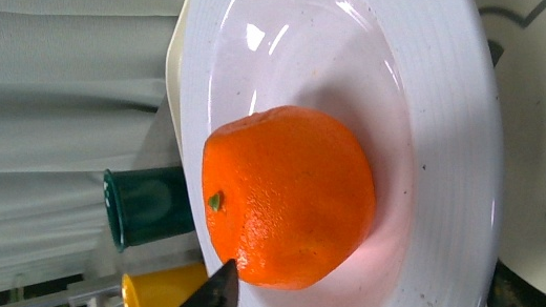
Set the gripper width for the orange: how wide is it (inches)?
Answer:
2.5 inches.
Which object has the greater depth, the plate or the orange?
Answer:
The plate.
